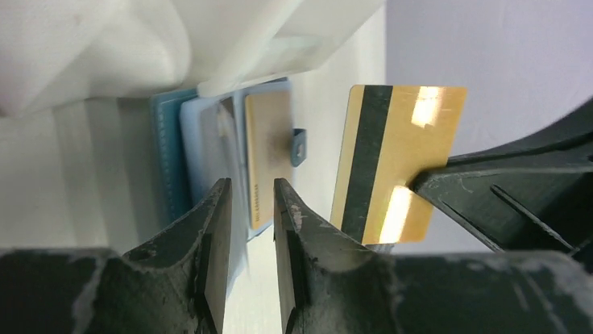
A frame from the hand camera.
Prompt: Does dragging the white cloth seen at (48, 18) rightward take it away from the middle of the image?
Response: No.

Prompt: If the gold card seen at (401, 118) were pushed a little toward the left edge of the frame, would it get farther from the centre?
Response: No.

